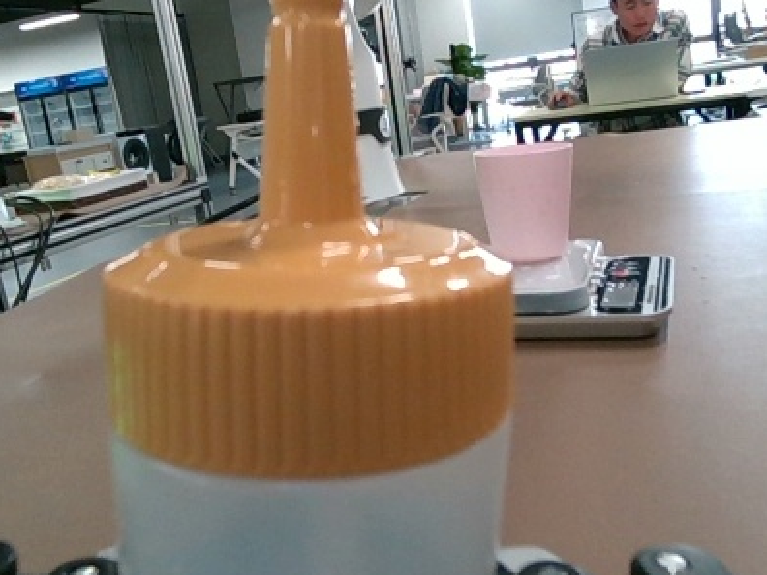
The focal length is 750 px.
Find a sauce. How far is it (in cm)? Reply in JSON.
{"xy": [308, 409], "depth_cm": 7.2}
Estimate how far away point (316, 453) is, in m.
0.073
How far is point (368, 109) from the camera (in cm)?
114.3
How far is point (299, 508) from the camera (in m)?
0.073
